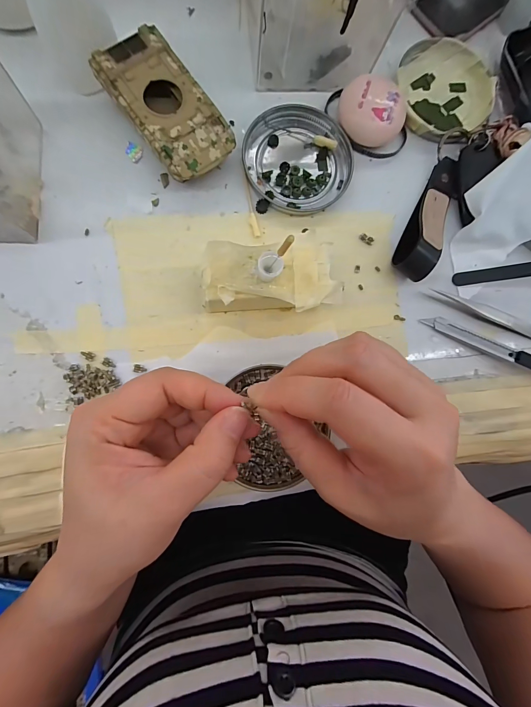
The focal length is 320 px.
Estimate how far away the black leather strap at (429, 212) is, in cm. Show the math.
Endpoints: (456, 161), (403, 274)
Physical size: about 9.0 cm
Apparent size = sqrt((456 - 403)^2 + (274 - 161)^2) = 125 px
Depth = focal length * physical size / apparent size = 320 * 9.0 / 125 = 23.0 cm
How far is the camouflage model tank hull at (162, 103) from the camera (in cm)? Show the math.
Endpoints: (117, 42), (214, 169)
Physical size: about 10.8 cm
Apparent size = sqrt((214 - 117)^2 + (169 - 42)^2) = 160 px
Depth = focal length * physical size / apparent size = 320 * 10.8 / 160 = 21.6 cm
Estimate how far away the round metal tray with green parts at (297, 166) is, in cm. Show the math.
Endpoints: (242, 159), (353, 159)
Physical size: about 8.2 cm
Apparent size = 353 - 242 = 111 px
Depth = focal length * physical size / apparent size = 320 * 8.2 / 111 = 23.6 cm
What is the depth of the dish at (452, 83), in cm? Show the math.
Endpoints: (438, 38), (438, 142)
Physical size: about 8.1 cm
Apparent size = 142 - 38 = 104 px
Depth = focal length * physical size / apparent size = 320 * 8.1 / 104 = 24.9 cm
